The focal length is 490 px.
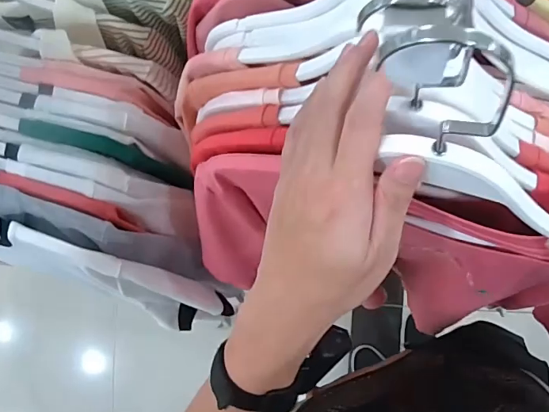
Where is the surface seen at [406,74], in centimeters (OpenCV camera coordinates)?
(5.1, -5.3, 18.6)

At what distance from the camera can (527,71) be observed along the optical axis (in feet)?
1.09

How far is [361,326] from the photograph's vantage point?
1.33 m

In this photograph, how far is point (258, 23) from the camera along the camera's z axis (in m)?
0.41

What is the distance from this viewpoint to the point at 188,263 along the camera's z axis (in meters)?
0.57

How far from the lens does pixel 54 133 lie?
17.88 inches

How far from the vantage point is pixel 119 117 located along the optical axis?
48.3 cm

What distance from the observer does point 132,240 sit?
485mm

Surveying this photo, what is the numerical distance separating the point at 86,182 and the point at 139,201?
0.199 ft

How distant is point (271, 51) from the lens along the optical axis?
38.4cm

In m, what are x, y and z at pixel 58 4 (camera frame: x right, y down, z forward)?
(-0.250, -0.223, 0.478)

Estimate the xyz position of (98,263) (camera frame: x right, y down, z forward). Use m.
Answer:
(-0.177, 0.054, 0.462)

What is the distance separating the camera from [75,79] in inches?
18.67
